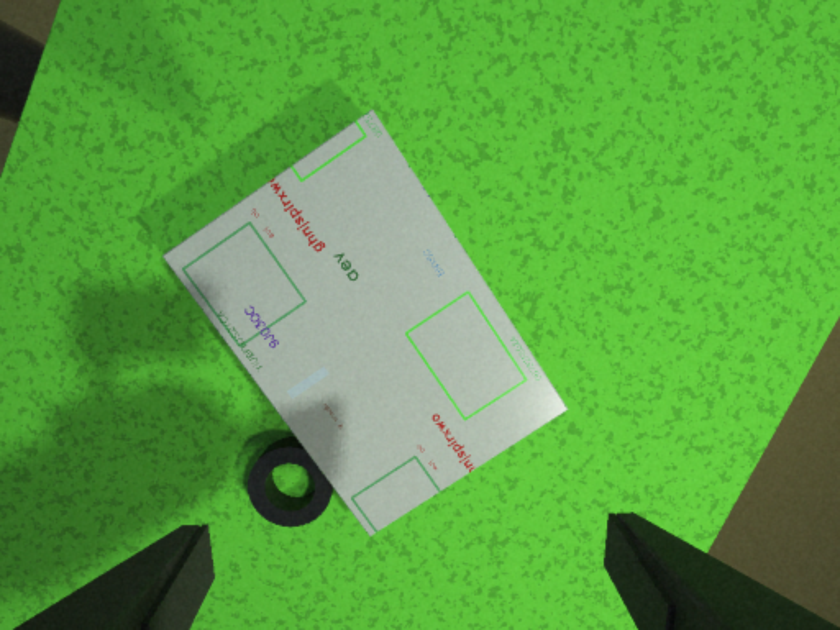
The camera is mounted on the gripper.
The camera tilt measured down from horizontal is 82°.
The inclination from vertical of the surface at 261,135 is 90°.
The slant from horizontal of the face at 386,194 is 0°.
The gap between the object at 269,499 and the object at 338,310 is 0.008 meters.
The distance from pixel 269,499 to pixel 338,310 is 0.139 meters.
